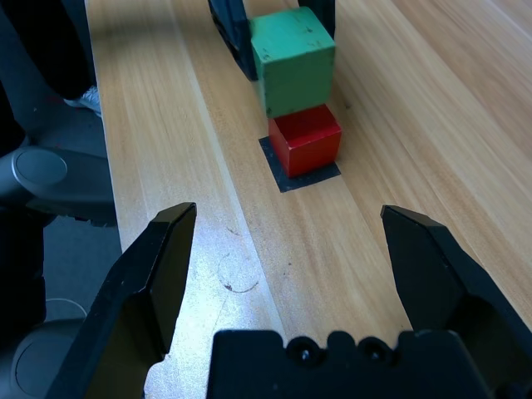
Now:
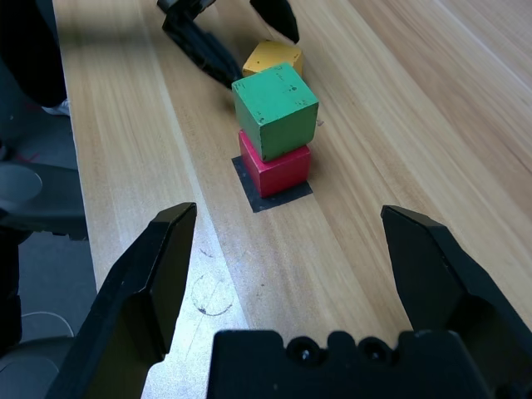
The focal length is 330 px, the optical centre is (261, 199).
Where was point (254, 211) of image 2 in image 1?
[281, 191]
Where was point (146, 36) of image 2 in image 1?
[173, 20]
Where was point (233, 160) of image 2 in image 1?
[261, 140]
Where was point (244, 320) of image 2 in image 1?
[271, 298]
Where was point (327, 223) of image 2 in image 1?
[355, 204]
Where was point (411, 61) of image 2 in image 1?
[442, 45]
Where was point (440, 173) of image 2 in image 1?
[473, 157]
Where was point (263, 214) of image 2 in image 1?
[290, 194]
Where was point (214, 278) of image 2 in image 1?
[240, 255]
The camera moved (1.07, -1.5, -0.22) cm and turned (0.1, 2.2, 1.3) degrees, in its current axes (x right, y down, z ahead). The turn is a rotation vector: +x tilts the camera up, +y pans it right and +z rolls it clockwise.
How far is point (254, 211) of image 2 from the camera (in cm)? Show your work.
Same point in image 1: (281, 191)
Lens distortion: small
With the camera's turn undone = (281, 191) rotated by (-0.1, -2.2, -1.3) degrees = (268, 191)
Shift in y = 191 − 211 = -20 px
Pixels from centre = 191 − 199 = -8 px
Depth = (focal length × move down − pixels from centre × move ahead) / shift = (330 × (-1.5) − (-8) × (-0.22)) / (-20) = (-495 − 1.76) / (-20) = -496.76 / (-20) = 24.8 cm
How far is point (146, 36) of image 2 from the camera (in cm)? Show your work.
Same point in image 1: (173, 20)
Lens distortion: small
With the camera's turn undone = (173, 20) rotated by (-0.1, -2.2, -1.3) degrees = (155, 21)
Shift in y = 21 − 36 = -15 px
Pixels from centre = 21 − 199 = -178 px
Depth = (focal length × move down − pixels from centre × move ahead) / shift = (330 × (-1.5) − (-178) × (-0.22)) / (-15) = (-495 − 39.16) / (-15) = -534.16 / (-15) = 35.6 cm
